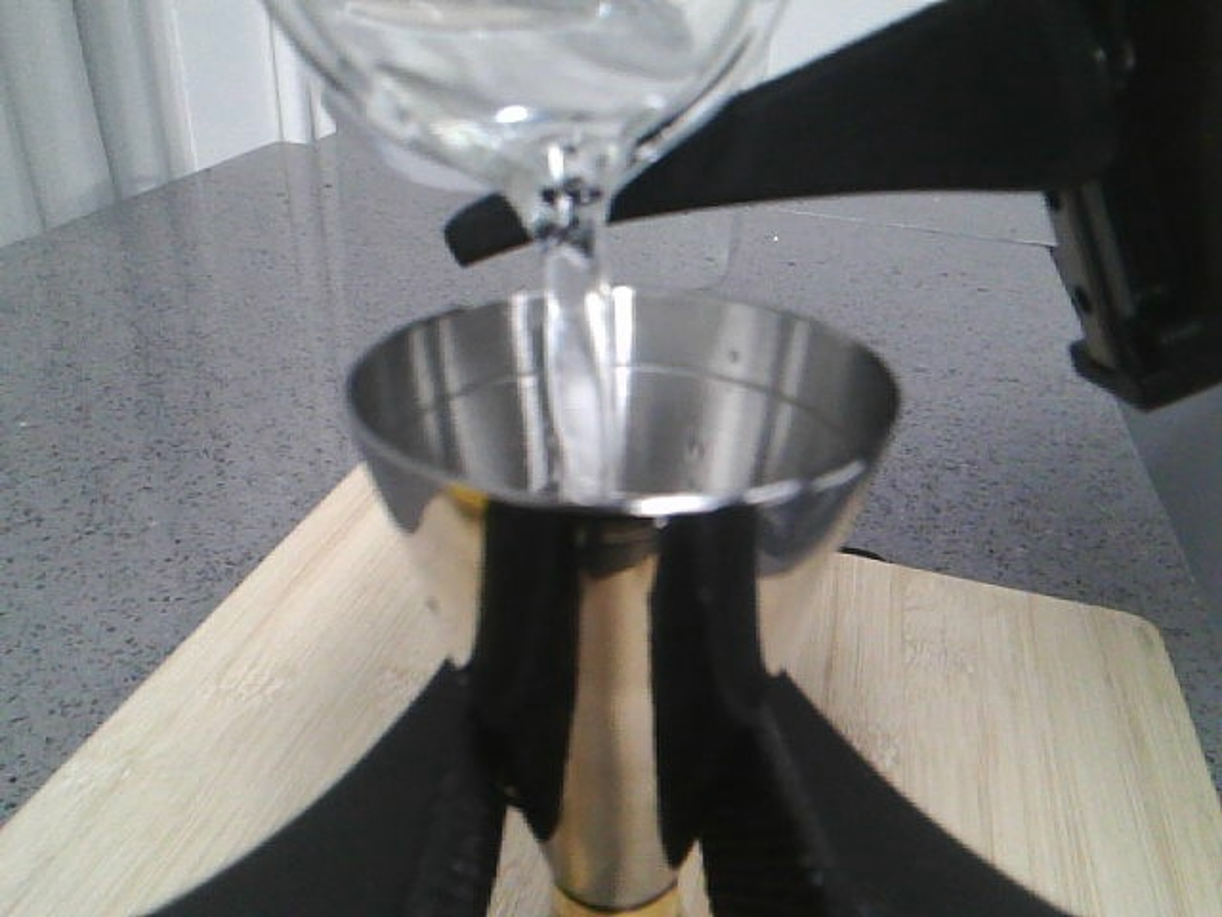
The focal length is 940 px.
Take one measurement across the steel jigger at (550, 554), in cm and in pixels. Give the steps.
Real size: about 4.0 cm
Endpoints: (372, 474), (786, 661)
Size in pixels = sqrt((786 - 372)^2 + (661 - 474)^2) = 454 px
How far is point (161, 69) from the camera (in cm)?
68.5
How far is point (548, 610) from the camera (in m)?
0.07
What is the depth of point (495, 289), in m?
0.56
